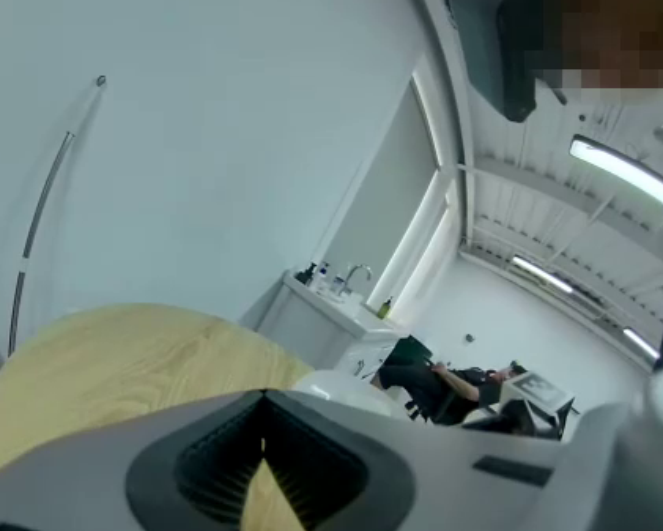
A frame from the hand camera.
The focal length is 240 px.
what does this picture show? a tilted view of a white-walled room with a rounded wooden tabletop up close, a counter with a faucet and bottles behind it, and a person in dark clothes sitting in the background.
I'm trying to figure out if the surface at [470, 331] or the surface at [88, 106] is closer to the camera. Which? surface at [88, 106]
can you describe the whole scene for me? the camera is tilted inside a bright room with pale walls and a white ceiling with long strip lights. a light wooden tabletop and part of the grey gripper fill the bottom, while further back there's a white counter with a faucet and some bottles. someone in dark clothes is sitting in the background, and part of another person with a blurred-out face shows at the top right.
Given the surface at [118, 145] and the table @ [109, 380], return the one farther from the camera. surface at [118, 145]
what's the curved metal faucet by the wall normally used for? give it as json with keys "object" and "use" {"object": "faucet", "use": "running water for washing hands or dishes"}
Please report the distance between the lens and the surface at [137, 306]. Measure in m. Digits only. 0.36
